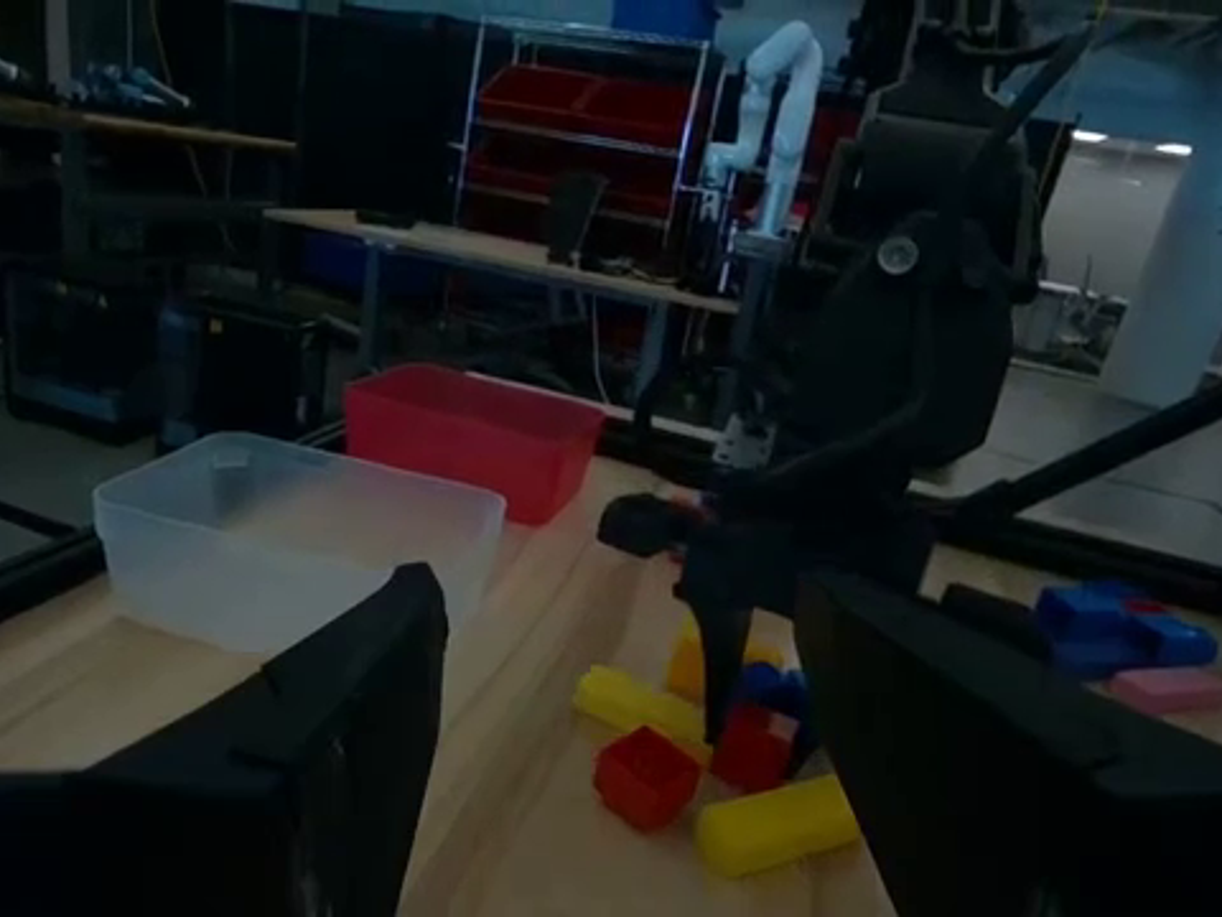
Operator: Which side of the small red plastic cube at column 647, row 773 is the small red block at column 1164, row 691 not on, left or right?
Robot: Left.
Operator: When the small red block at column 1164, row 691 and the small red plastic cube at column 647, row 773 are slid together sideways, which edge of the small red block at column 1164, row 691 makes contact, right or left?
Robot: Left.
Operator: Sorting objects by depth in ascending order, with depth measured from the camera, which comes last, the small red plastic cube at column 647, row 773 or the small red block at column 1164, row 691?
Robot: The small red block.
